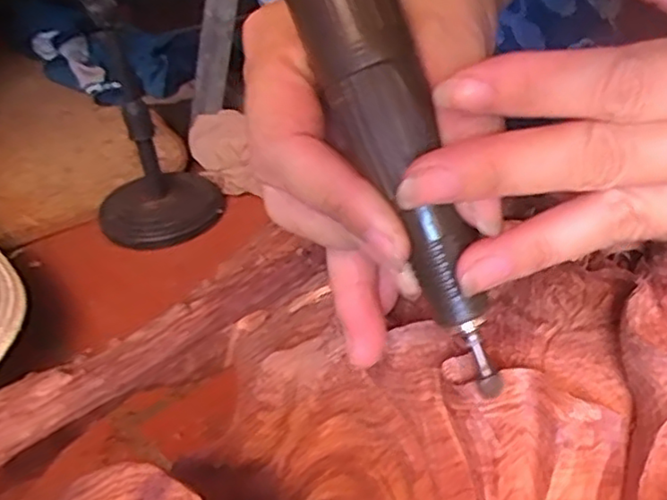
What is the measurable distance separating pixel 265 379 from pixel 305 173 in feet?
0.236

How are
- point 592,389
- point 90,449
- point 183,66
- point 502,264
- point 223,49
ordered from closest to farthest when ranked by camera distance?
point 502,264 < point 592,389 < point 90,449 < point 223,49 < point 183,66

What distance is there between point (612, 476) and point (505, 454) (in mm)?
31

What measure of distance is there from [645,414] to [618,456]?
0.061ft

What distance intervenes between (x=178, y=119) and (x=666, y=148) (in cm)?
71.7

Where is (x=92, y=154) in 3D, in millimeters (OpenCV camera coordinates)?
(-254, -109, 790)

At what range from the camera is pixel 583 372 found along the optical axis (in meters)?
0.185

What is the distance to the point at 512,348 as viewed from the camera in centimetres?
19.4

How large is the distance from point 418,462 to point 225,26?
632mm

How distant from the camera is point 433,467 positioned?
18.2 centimetres

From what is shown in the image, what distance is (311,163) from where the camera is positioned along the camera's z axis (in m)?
0.168

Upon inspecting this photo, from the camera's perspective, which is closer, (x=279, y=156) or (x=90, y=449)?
(x=279, y=156)

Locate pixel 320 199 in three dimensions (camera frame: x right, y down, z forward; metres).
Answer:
(-0.002, -0.013, 0.170)

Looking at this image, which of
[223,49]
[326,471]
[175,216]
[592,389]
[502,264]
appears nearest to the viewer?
[502,264]

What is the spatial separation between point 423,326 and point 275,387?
0.159 feet

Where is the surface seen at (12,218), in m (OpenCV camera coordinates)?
(-0.289, -0.033, 0.696)

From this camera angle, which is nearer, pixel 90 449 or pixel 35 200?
pixel 90 449

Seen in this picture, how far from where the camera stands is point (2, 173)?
764 mm

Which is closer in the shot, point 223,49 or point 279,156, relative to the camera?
point 279,156

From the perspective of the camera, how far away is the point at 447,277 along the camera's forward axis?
0.548 ft

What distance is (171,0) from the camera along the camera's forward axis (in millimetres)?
1303

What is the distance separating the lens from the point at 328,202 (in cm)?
16.9

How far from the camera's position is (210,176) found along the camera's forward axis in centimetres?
72.3
